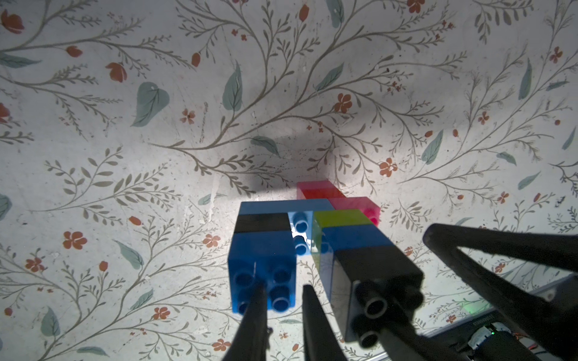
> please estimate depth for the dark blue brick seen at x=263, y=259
89 millimeters
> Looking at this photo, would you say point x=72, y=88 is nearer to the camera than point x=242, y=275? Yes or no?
no
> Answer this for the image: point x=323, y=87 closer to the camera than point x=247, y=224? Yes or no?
no
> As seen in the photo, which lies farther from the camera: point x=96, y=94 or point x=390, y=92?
point x=390, y=92
